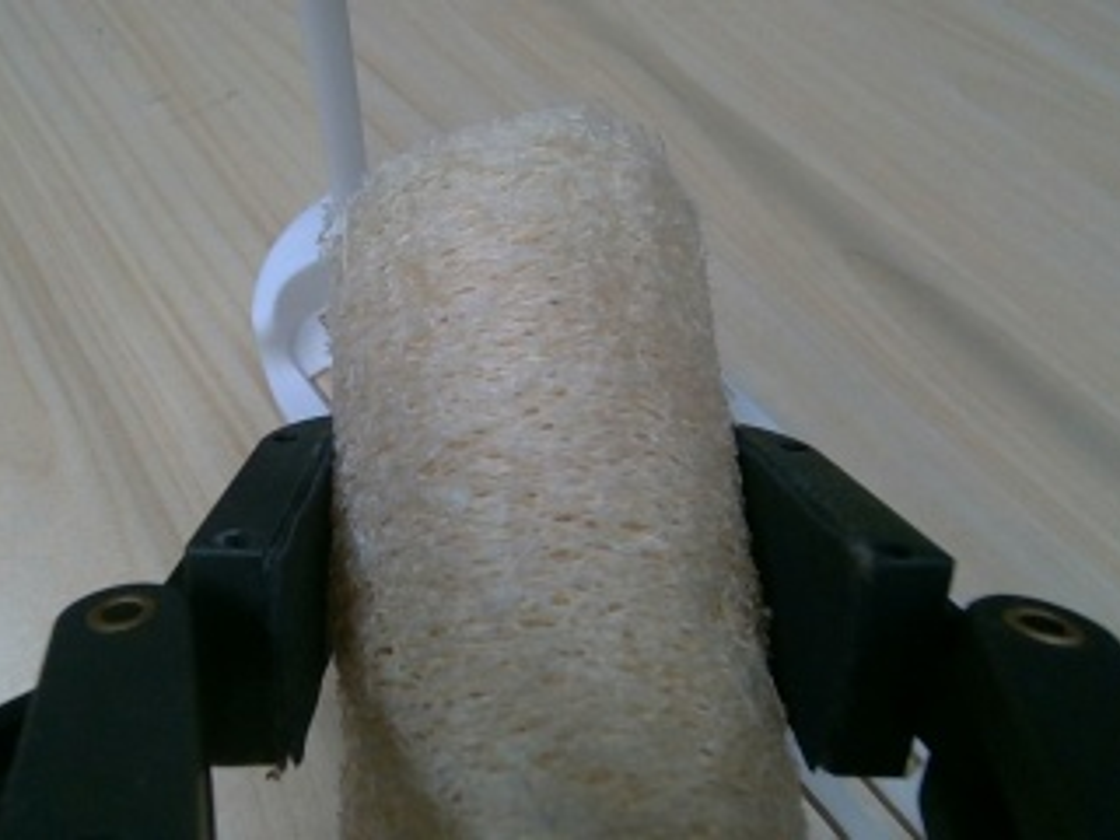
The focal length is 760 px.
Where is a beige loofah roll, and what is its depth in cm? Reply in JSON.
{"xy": [565, 708], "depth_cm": 6.4}
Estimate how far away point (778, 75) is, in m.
0.195
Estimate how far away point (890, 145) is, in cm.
18.4
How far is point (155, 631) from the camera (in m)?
0.063
